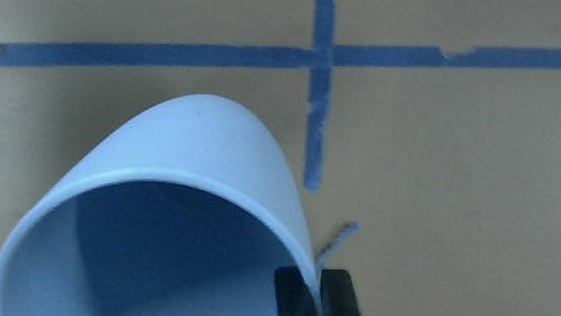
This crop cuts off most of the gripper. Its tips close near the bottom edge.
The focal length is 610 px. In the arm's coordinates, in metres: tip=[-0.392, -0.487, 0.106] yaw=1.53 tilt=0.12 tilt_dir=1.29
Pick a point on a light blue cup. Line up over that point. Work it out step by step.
Light blue cup: pixel (146, 258)
Going straight down, the gripper lands at: (263, 182)
Error right in the picture ≈ -0.048 m
Error up in the picture ≈ -0.011 m
Picture right, in the arm's axes = (cos(yaw), sin(yaw)) = (cos(1.53), sin(1.53)) = (0.041, 0.999)
Picture up, in the arm's axes = (-sin(yaw), cos(yaw)) = (-0.999, 0.041)
Move = error right × picture right + error up × picture up = -0.048 × (0.041, 0.999) + (-0.011) × (-0.999, 0.041) = (0.009, -0.048) m
New position = tip + move = (-0.392, -0.487) + (0.009, -0.048) = (-0.383, -0.535) m
Length of the move = √(0.009² + (-0.048)²) = 0.049 m
Lined up before the move (within 0.02 m)? 0.049 ≥ 0.02, so no
